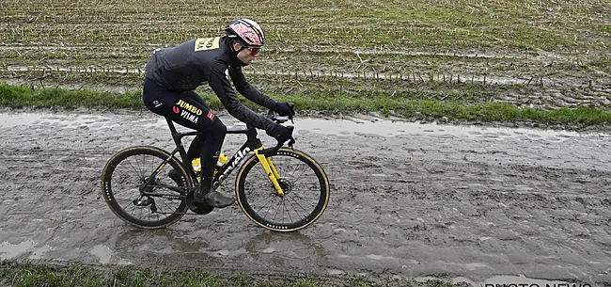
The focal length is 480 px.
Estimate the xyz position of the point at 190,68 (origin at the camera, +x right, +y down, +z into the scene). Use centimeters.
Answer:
(-111, -73, 462)

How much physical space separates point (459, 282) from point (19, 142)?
7.19 m

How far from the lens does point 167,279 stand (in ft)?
15.1

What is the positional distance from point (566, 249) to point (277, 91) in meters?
7.13

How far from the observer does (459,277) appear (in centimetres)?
467

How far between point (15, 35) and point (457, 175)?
1703 cm

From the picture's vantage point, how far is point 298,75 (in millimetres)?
11852

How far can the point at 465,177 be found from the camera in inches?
262

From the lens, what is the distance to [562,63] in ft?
41.4

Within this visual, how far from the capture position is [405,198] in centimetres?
611

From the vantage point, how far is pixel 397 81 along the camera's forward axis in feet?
36.8

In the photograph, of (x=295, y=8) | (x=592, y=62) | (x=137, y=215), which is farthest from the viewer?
(x=295, y=8)

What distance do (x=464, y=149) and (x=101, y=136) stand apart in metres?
6.07

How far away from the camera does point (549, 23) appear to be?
723 inches

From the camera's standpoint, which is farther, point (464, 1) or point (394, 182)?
point (464, 1)

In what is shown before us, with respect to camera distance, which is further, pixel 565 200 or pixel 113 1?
pixel 113 1

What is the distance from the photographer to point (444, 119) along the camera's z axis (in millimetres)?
8867

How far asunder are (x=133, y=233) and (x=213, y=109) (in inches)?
178

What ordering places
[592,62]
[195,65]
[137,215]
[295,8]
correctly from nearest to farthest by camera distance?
[195,65] < [137,215] < [592,62] < [295,8]

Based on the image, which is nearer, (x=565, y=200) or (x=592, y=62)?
(x=565, y=200)

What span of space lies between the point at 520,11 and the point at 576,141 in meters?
15.0

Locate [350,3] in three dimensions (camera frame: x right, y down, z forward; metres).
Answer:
(2.32, -7.27, 24.80)

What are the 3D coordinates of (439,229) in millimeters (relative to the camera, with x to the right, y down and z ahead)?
(1521, 971, 5426)
